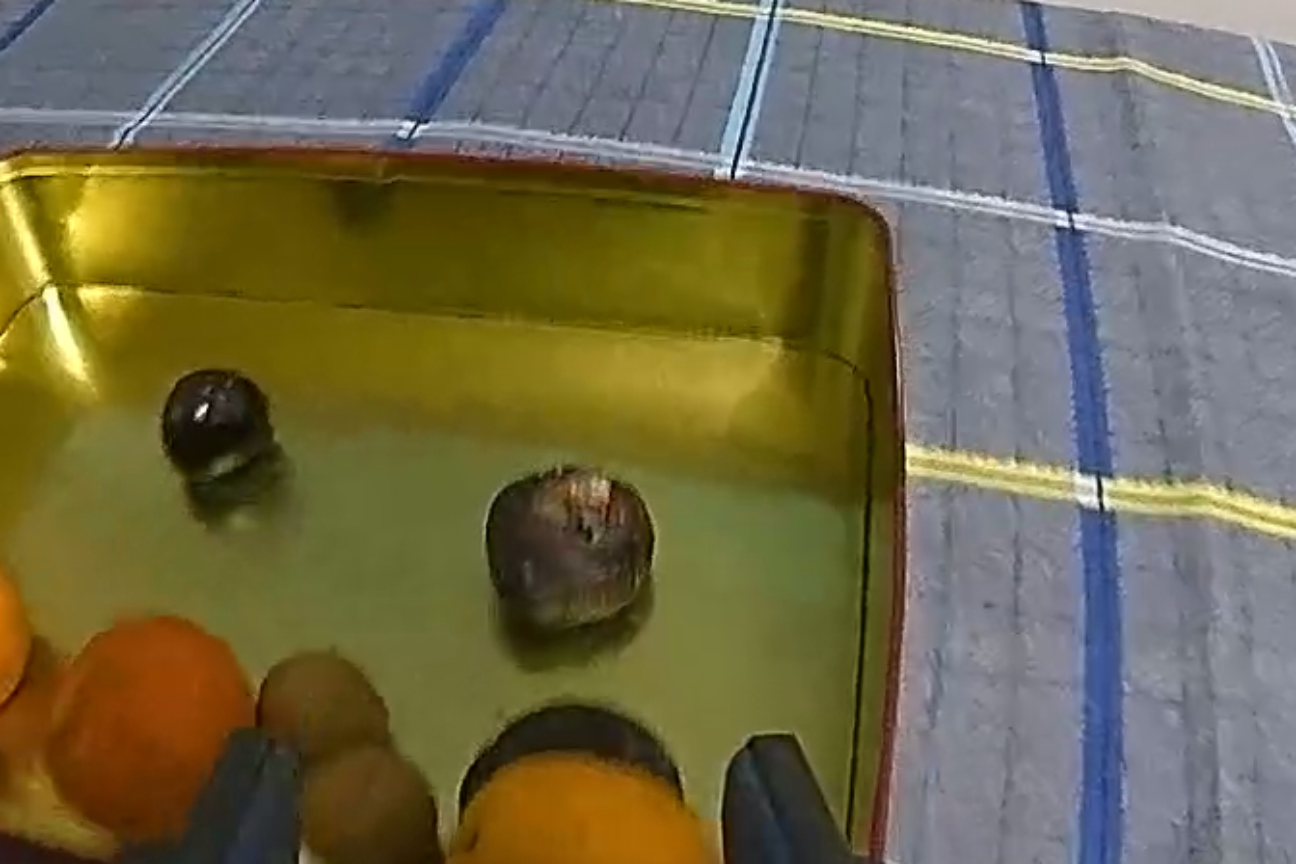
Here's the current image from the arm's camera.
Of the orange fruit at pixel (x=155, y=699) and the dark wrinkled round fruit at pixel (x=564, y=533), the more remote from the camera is the dark wrinkled round fruit.
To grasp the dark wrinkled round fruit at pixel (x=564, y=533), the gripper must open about 3.3 centimeters.
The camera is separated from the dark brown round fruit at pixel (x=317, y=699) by 20.7 centimeters.
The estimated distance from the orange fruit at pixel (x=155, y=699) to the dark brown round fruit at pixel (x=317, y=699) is 2.9 centimeters.
